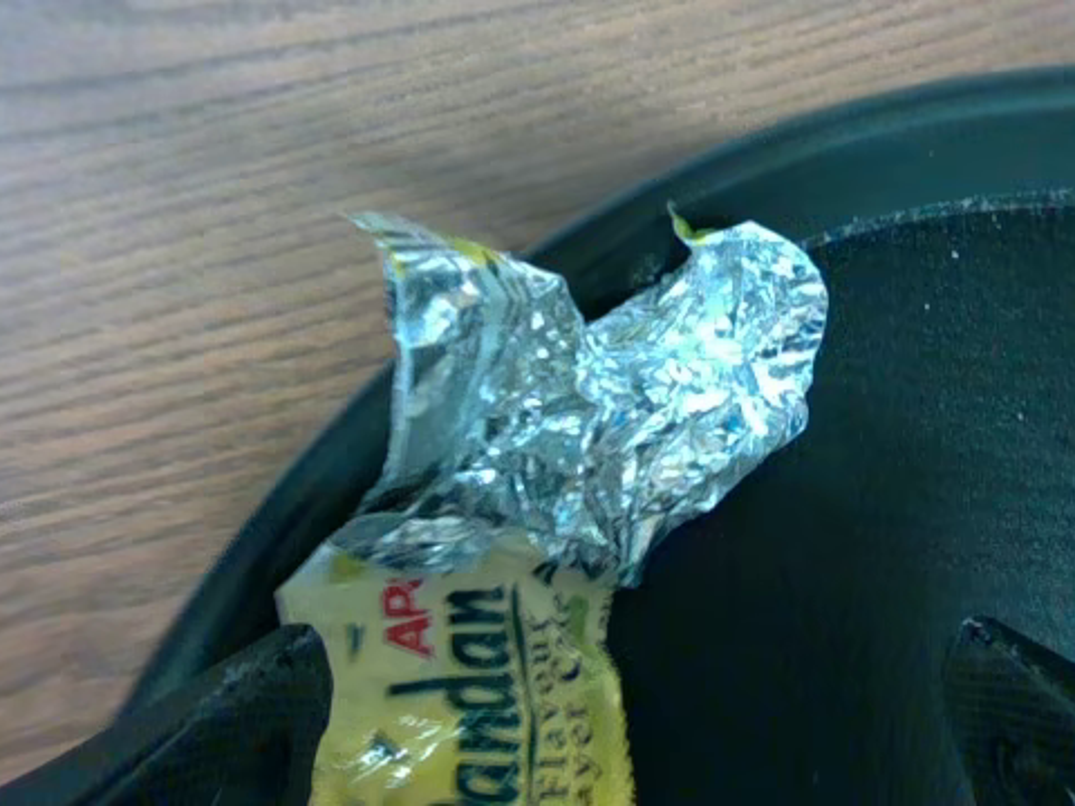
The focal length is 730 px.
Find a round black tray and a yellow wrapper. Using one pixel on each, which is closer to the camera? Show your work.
Round black tray: at (1064, 469), depth ≈ 13.3 cm
Yellow wrapper: at (478, 708), depth ≈ 9.7 cm
Compare the depths: 9.7 < 13.3
Closer: yellow wrapper
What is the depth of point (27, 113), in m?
0.18
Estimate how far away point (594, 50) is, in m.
0.18
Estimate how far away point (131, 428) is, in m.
0.14
